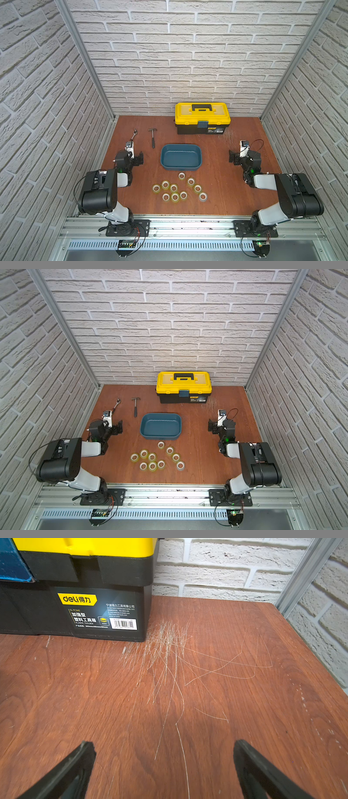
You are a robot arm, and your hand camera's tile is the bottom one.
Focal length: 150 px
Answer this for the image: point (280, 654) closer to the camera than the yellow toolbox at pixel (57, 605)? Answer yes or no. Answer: no
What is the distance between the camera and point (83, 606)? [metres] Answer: 0.215 metres
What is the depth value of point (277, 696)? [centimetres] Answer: 22.7 centimetres
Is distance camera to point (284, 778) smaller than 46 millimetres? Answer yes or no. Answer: no
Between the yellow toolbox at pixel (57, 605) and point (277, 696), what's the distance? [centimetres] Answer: 35.6 centimetres
